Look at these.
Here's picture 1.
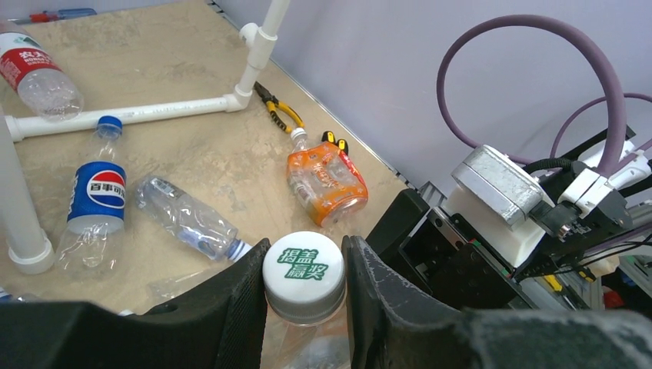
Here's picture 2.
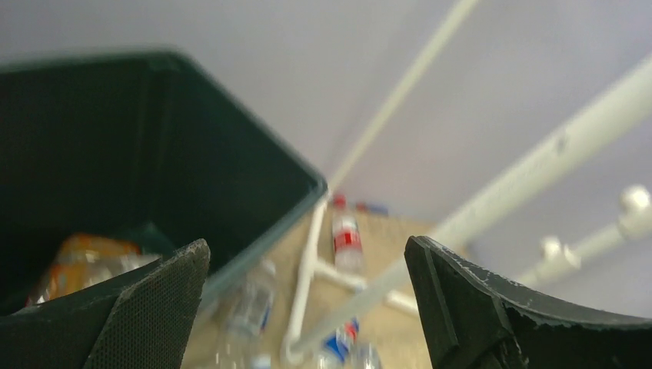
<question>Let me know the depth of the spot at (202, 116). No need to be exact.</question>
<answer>42cm</answer>
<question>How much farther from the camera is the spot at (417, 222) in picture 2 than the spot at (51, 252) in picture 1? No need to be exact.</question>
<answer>61cm</answer>
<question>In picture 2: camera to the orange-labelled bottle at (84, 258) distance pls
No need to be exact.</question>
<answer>44cm</answer>
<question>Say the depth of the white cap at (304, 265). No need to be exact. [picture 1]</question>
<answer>12cm</answer>
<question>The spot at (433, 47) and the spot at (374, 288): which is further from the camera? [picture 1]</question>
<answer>the spot at (433, 47)</answer>
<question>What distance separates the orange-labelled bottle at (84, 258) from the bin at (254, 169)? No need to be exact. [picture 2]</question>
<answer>26cm</answer>
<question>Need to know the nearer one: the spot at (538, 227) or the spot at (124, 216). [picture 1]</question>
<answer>the spot at (538, 227)</answer>
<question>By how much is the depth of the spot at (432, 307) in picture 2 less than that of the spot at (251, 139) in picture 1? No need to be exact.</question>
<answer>52cm</answer>
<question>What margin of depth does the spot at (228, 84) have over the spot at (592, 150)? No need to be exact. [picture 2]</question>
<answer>39cm</answer>
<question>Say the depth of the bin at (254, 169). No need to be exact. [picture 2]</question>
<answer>41cm</answer>
